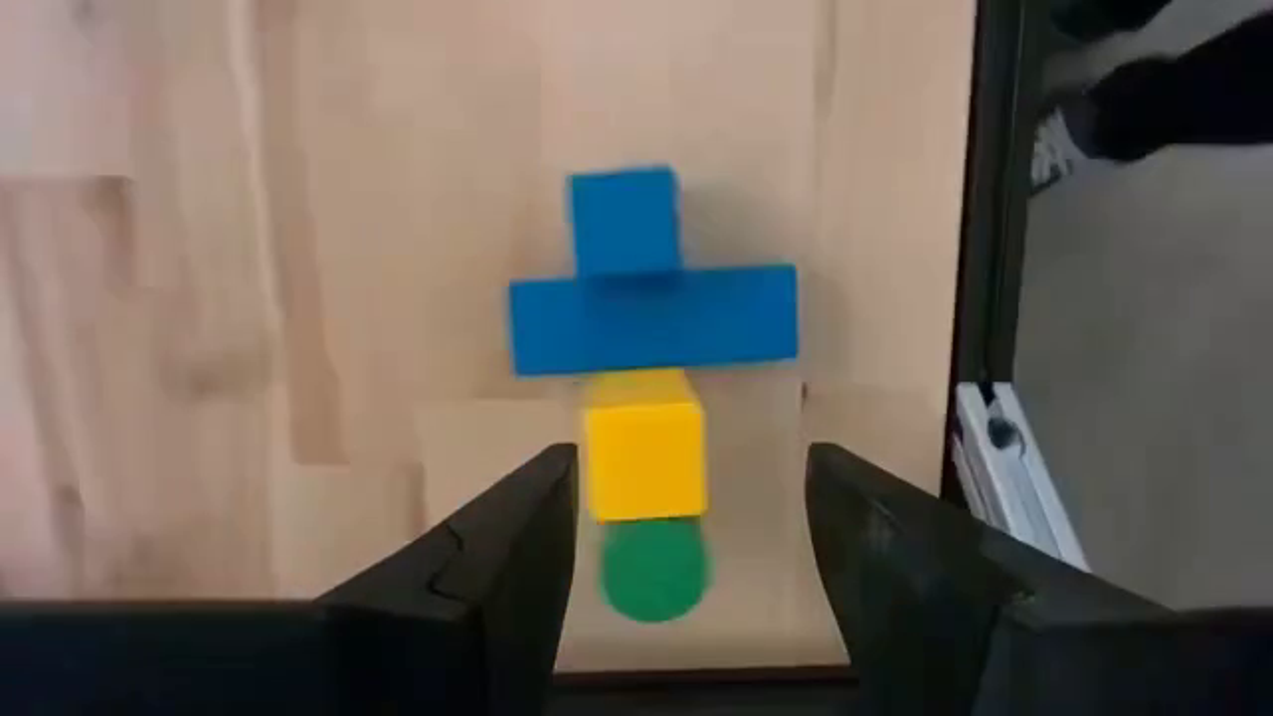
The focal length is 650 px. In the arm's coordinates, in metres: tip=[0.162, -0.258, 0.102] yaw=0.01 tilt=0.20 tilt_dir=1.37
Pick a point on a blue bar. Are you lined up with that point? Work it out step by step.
Blue bar: pixel (653, 317)
Going straight down, the gripper lands at: (677, 417)
Error right in the picture ~ -0.003 m
Error up in the picture ~ 0.020 m
Picture right, in the arm's axes = (cos(yaw), sin(yaw)) = (cos(0.01), sin(0.01)) = (1.000, 0.010)
Picture up, in the arm's axes = (-sin(yaw), cos(yaw)) = (-0.010, 1.000)
Move = error right * picture right + error up * picture up = -0.003 * (1.000, 0.010) + 0.020 * (-0.010, 1.000) = (-0.003, 0.020) m
Target = tip + move = (0.162, -0.258) + (-0.003, 0.020) = (0.159, -0.238) m
Length of the move = sqrt((-0.003)**2 + 0.020**2) = 0.02022 m
Lined up (within 0.02 m)? 0.02022 >= 0.02, so no
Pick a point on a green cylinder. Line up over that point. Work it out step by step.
Green cylinder: pixel (653, 569)
Going straight down, the gripper lands at: (677, 417)
Error right in the picture ~ -0.005 m
Error up in the picture ~ -0.040 m
Picture right, in the arm's axes = (cos(yaw), sin(yaw)) = (cos(0.01), sin(0.01)) = (1.000, 0.010)
Picture up, in the arm's axes = (-sin(yaw), cos(yaw)) = (-0.010, 1.000)
Move = error right * picture right + error up * picture up = -0.005 * (1.000, 0.010) + (-0.040) * (-0.010, 1.000) = (-0.005, -0.040) m
Target = tip + move = (0.162, -0.258) + (-0.005, -0.040) = (0.157, -0.298) m
Length of the move = sqrt((-0.005)**2 + (-0.040)**2) = 0.040 m
Lined up before the move (within 0.02 m)? 0.040 >= 0.02, so no
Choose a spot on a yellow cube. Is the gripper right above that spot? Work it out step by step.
Yellow cube: pixel (645, 456)
Going straight down, the gripper lands at: (677, 417)
Error right in the picture ~ -0.007 m
Error up in the picture ~ -0.009 m
Picture right, in the arm's axes = (cos(yaw), sin(yaw)) = (cos(0.01), sin(0.01)) = (1.000, 0.010)
Picture up, in the arm's axes = (-sin(yaw), cos(yaw)) = (-0.010, 1.000)
Move = error right * picture right + error up * picture up = -0.007 * (1.000, 0.010) + (-0.009) * (-0.010, 1.000) = (-0.007, -0.009) m
Target = tip + move = (0.162, -0.258) + (-0.007, -0.009) = (0.155, -0.267) m
Length of the move = sqrt((-0.007)**2 + (-0.009)**2) = 0.011 m
Lined up (within 0.02 m)? 0.011 < 0.02, so yes
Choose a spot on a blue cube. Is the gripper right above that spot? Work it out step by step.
Blue cube: pixel (621, 215)
Going straight down, the gripper lands at: (677, 417)
Error right in the picture ~ -0.012 m
Error up in the picture ~ 0.049 m
Picture right, in the arm's axes = (cos(yaw), sin(yaw)) = (cos(0.01), sin(0.01)) = (1.000, 0.010)
Picture up, in the arm's axes = (-sin(yaw), cos(yaw)) = (-0.010, 1.000)
Move = error right * picture right + error up * picture up = -0.012 * (1.000, 0.010) + 0.049 * (-0.010, 1.000) = (-0.012, 0.049) m
Target = tip + move = (0.162, -0.258) + (-0.012, 0.049) = (0.150, -0.209) m
Length of the move = sqrt((-0.012)**2 + 0.049**2) = 0.050 m
Lined up (within 0.02 m)? 0.050 >= 0.02, so no
